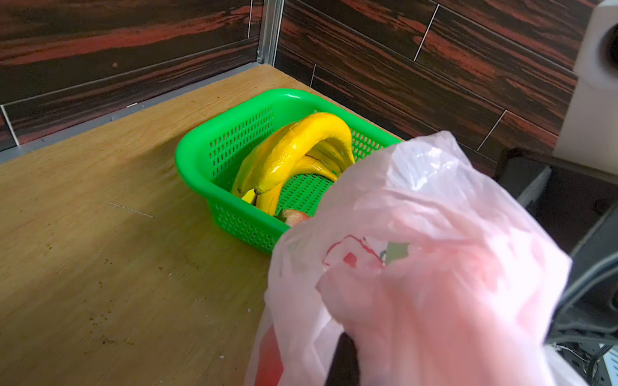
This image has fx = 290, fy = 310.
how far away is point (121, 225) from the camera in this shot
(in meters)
I'd estimate 0.366 meters.
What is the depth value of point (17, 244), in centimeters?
Point (17, 244) sits about 33.3 centimeters away.
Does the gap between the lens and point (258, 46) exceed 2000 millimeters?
no
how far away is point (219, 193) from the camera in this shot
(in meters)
Its depth is about 0.295 meters.
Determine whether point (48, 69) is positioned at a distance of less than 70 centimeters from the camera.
yes
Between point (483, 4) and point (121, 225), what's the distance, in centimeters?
Looks like 65.5 centimeters.
